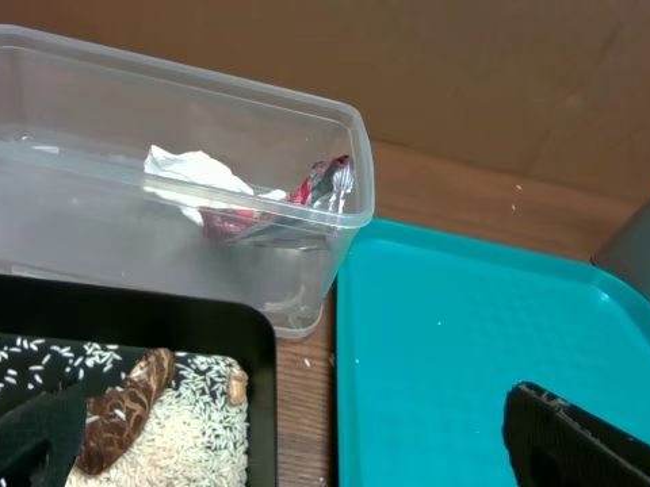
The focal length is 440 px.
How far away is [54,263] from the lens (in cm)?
27.1

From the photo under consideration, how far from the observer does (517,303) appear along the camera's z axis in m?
0.40

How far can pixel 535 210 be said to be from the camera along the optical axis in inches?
22.41

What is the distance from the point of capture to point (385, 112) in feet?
1.96

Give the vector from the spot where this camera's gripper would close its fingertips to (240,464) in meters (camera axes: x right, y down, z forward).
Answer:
(-0.037, 0.081, 0.130)

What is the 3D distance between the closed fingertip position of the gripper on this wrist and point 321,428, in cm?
17.9

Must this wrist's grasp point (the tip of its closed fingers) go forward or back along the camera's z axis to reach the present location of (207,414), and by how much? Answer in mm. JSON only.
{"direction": "forward", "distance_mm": 147}

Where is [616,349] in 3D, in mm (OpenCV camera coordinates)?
(246, 90, 385)

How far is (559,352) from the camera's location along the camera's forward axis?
1.192 feet

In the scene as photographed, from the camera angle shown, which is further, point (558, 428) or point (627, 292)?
point (627, 292)

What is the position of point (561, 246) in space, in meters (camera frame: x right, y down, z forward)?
(0.264, 0.004, 0.510)

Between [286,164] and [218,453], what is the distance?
263 mm

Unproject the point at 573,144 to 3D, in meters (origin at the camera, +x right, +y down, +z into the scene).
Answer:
(0.336, -0.135, 0.617)

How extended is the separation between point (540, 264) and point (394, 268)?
0.16 metres

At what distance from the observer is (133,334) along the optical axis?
0.845 feet

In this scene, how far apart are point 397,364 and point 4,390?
0.24 m

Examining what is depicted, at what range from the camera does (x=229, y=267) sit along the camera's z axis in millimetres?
268

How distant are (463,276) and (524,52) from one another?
31.6 cm

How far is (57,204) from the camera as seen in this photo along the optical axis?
24.5 cm

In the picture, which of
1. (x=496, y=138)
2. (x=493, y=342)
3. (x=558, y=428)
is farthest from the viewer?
(x=496, y=138)

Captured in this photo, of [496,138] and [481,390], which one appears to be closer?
[481,390]

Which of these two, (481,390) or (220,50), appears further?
(220,50)

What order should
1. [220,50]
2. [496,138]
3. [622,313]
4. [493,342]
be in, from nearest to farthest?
[493,342] < [622,313] < [220,50] < [496,138]

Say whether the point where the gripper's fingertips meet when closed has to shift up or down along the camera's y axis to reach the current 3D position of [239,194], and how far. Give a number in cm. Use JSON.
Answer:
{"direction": "up", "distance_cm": 6.0}

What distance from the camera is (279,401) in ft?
0.87

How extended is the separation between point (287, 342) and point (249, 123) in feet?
0.66

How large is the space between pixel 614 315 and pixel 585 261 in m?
0.09
